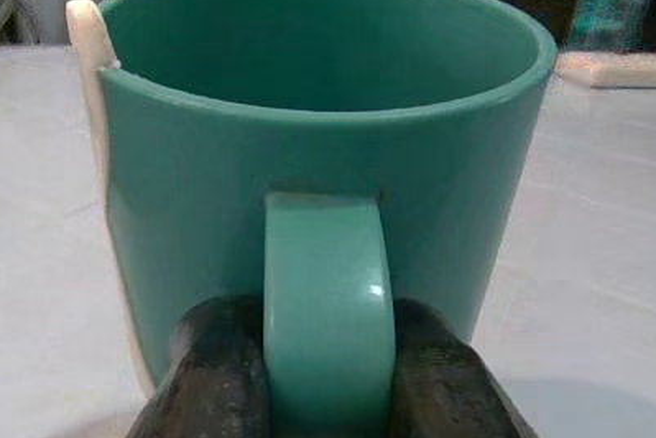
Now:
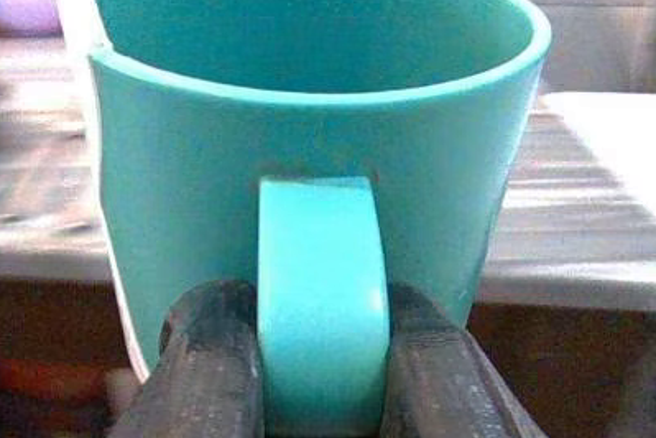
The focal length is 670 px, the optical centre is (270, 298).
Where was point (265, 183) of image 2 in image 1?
moved
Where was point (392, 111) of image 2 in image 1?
moved
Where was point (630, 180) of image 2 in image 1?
out of view
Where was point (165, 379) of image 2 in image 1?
on the gripper
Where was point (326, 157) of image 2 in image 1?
moved
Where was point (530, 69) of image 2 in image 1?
on the gripper
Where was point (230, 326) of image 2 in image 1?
on the gripper
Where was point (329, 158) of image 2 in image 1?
moved
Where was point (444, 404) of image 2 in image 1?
on the gripper
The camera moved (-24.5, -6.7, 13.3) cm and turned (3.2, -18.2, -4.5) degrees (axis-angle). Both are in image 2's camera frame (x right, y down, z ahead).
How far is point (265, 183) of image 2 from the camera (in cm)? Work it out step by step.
Match in image 1: it moved, so can't triangulate
Depth ~ 8.4 cm
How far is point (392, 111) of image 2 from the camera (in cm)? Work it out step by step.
Match in image 1: it moved, so can't triangulate
Depth ~ 7.8 cm
